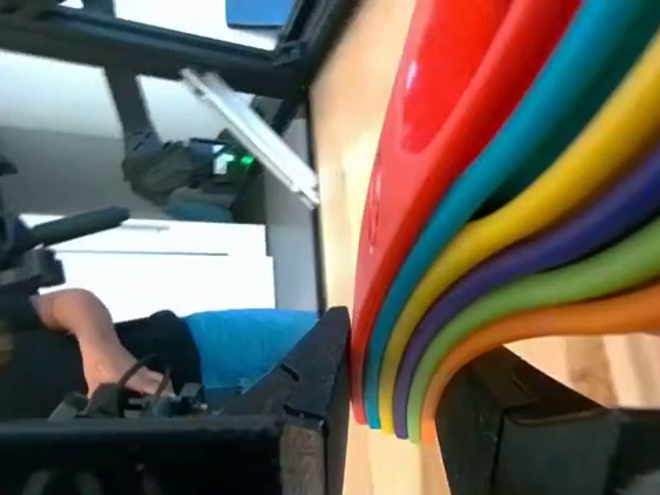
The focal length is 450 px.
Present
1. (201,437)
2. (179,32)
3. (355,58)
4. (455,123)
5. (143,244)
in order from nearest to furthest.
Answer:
(201,437)
(455,123)
(355,58)
(179,32)
(143,244)

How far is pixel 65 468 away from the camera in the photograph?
3.6cm

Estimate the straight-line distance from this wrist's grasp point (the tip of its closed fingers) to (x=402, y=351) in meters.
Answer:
0.024

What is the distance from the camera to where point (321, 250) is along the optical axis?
1.200 feet

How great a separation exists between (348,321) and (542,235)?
4.7 cm

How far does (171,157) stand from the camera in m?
0.552

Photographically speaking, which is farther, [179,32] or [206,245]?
[206,245]

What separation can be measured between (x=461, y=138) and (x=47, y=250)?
55.7cm

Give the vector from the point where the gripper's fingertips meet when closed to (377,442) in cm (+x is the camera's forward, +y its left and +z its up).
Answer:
(16.4, -1.5, -10.1)

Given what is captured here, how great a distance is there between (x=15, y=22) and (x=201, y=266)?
308.6 cm

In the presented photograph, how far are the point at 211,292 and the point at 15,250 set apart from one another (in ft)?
8.933

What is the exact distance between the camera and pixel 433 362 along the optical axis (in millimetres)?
82

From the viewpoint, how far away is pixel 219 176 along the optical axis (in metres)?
0.587

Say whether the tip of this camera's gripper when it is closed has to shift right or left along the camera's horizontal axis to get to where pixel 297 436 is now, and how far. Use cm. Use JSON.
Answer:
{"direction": "left", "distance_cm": 1.7}

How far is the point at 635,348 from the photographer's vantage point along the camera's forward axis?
0.423 feet

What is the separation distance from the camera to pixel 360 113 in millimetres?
305

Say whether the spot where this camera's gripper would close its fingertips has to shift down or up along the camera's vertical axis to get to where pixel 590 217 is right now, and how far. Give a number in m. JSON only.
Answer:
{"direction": "up", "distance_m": 0.022}

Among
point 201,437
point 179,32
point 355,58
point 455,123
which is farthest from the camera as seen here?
point 179,32

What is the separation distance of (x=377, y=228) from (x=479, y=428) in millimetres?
37

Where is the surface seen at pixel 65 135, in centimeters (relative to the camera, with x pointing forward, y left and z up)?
(306.6, 179.8, 76.2)

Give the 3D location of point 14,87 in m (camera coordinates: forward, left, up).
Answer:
(2.883, 2.012, 1.022)

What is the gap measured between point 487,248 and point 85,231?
0.580 m

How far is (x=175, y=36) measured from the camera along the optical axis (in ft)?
1.133

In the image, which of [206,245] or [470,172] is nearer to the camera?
[470,172]

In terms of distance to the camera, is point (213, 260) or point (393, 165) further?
point (213, 260)

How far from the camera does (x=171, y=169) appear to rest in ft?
1.808

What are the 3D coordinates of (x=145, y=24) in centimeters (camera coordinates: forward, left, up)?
(34.0, 14.0, 16.9)
